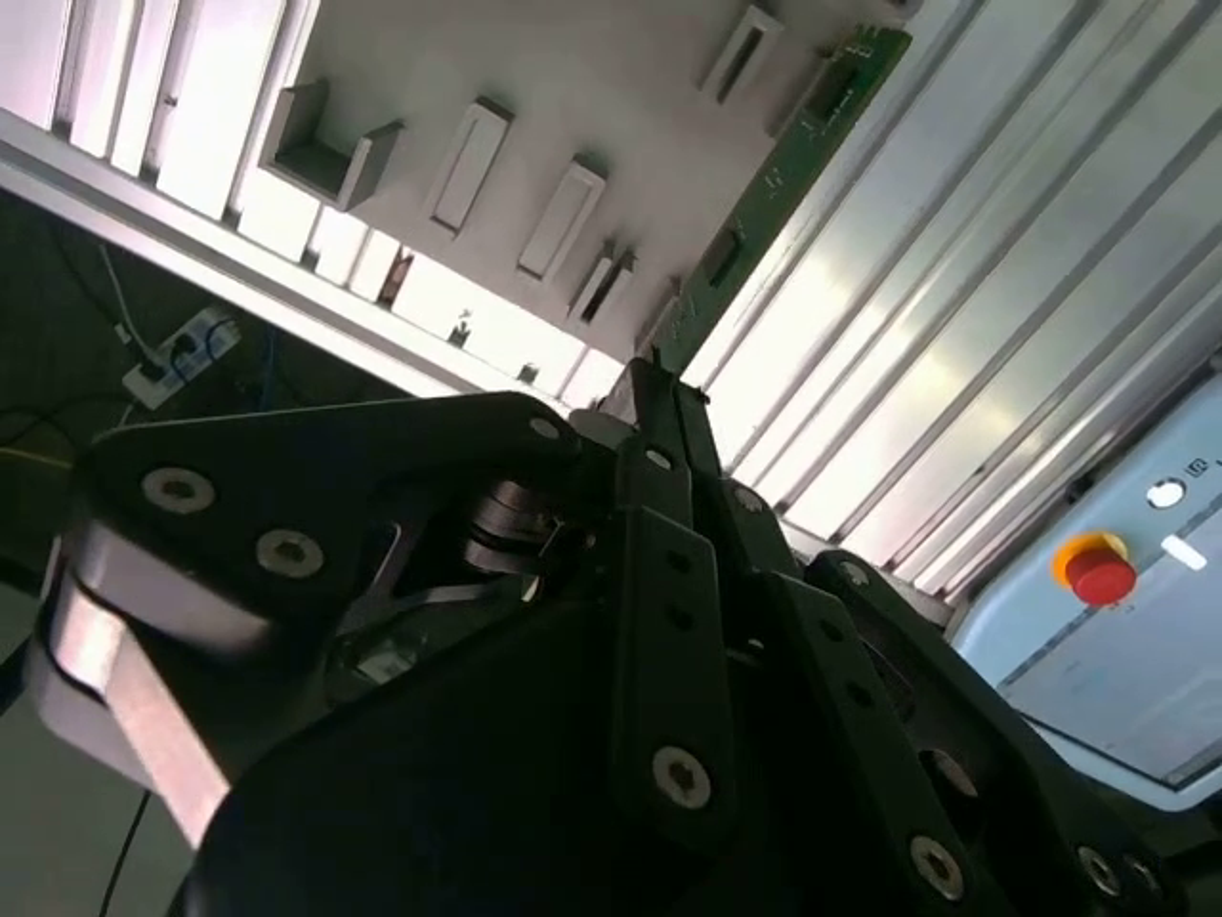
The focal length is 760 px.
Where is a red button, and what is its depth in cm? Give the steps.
Pixel: (1100, 577)
Edges: (1079, 597), (1120, 556)
Apparent size = √((1120 − 1079)² + (597 − 556)²) = 58 px
True size ≈ 2.8 cm
Depth = focal length × true size ÷ apparent size = 760 × 2.8 ÷ 58 = 36.7 cm
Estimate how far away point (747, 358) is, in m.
0.382
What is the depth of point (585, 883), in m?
0.061
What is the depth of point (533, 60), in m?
0.310
